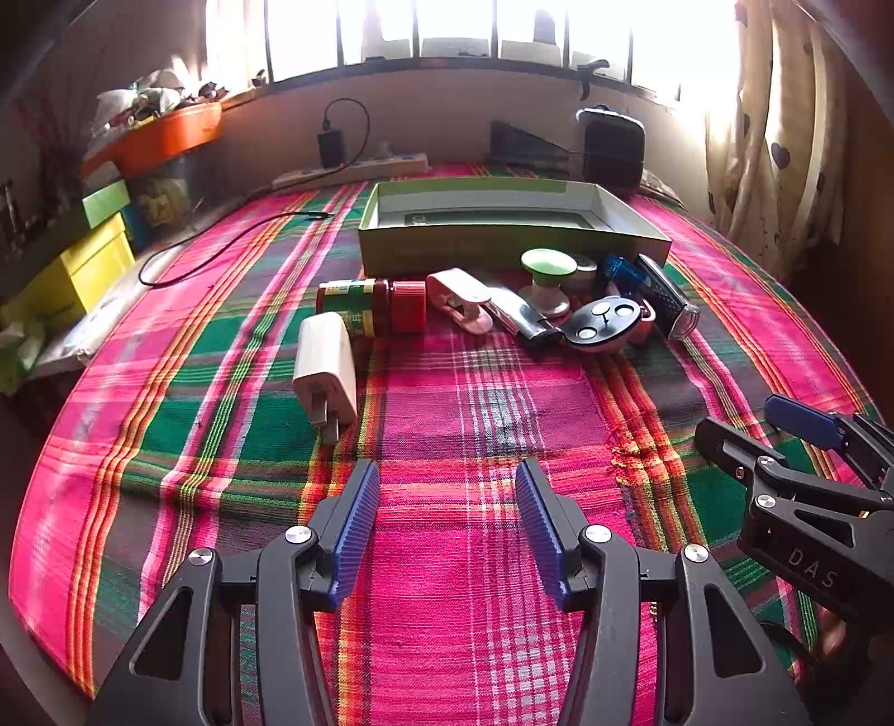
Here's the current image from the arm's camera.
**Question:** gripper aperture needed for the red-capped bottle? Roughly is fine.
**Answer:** I'd estimate 3 centimetres.

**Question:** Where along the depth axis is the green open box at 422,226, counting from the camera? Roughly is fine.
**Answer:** Its depth is about 21 centimetres.

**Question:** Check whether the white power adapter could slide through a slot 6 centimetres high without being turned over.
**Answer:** yes

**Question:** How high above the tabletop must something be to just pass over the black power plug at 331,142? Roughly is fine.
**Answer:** It reaches 9 centimetres.

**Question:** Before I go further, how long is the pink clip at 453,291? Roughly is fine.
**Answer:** It's about 4 centimetres long.

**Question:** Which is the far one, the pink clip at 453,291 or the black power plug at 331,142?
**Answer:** I'd go with the black power plug.

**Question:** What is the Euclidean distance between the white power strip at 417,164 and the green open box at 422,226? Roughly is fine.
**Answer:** About 35 centimetres apart.

